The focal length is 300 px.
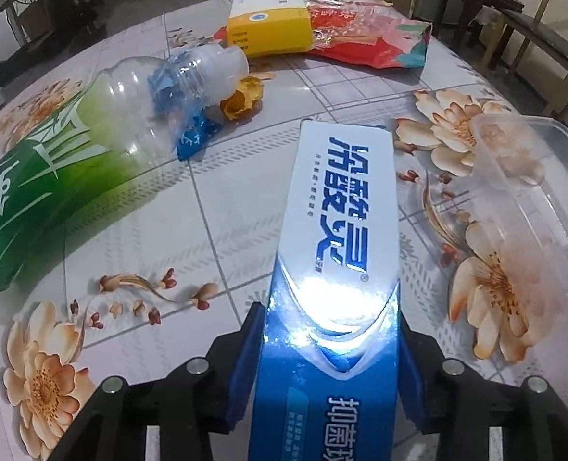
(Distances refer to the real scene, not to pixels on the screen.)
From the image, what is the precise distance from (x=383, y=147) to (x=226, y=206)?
8.7 centimetres

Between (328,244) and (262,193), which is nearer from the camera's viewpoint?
(328,244)

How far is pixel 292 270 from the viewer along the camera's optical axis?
102 millimetres

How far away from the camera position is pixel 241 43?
210 millimetres

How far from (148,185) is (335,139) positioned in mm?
118

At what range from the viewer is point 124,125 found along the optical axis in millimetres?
132

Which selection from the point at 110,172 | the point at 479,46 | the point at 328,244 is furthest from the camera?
the point at 479,46

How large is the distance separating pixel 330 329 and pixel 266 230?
0.07 meters

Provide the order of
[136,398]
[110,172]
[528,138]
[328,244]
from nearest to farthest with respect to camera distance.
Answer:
[136,398], [328,244], [110,172], [528,138]

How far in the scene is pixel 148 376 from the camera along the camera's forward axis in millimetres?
117

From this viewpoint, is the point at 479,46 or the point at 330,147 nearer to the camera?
the point at 330,147

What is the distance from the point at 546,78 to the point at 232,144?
168.5 centimetres

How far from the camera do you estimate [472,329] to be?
0.388 ft

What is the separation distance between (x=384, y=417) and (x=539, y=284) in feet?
0.44

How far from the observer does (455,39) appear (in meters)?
1.03

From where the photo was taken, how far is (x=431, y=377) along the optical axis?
68mm

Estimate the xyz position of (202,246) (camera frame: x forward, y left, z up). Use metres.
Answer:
(0.149, 0.042, -0.008)

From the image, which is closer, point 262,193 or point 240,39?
point 262,193

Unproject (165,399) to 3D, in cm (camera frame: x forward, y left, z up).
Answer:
(6.3, 3.2, -4.3)

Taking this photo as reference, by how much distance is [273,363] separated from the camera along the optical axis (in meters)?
0.09

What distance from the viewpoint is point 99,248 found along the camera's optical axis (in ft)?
0.50

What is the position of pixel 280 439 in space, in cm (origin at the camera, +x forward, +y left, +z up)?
(7.0, 0.3, -6.0)

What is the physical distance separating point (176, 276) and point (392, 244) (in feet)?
0.34
